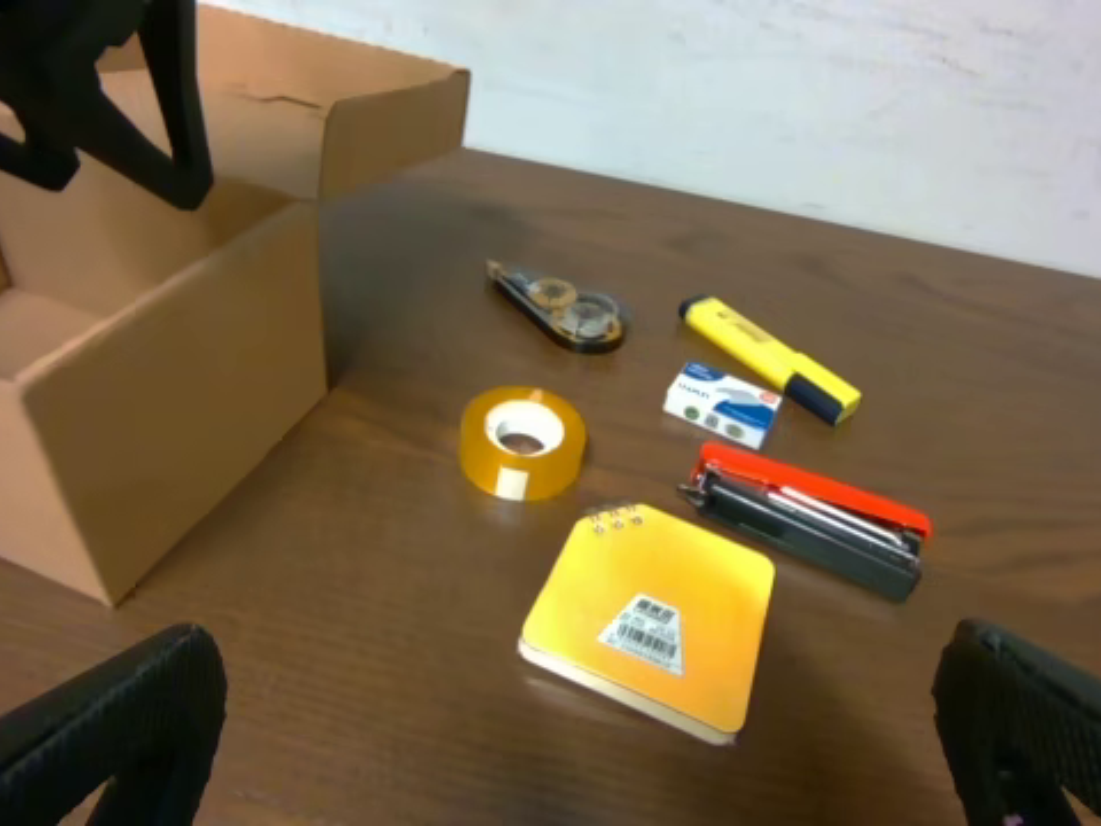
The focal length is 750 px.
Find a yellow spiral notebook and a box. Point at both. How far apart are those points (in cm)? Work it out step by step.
Yellow spiral notebook: at (645, 622), depth ≈ 26.6 cm
Box: at (716, 400), depth ≈ 36.8 cm
Gap across the image ≈ 9.3 cm
Depth gap = 36.8 - 26.6 = 10.2 cm
Straight-line distance = sqrt(gap across the image^2 + depth gap^2) = sqrt(9.3^2 + 10.2^2) = 13.8 cm
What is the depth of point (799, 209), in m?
0.59
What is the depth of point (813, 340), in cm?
45.0
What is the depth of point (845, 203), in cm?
58.0
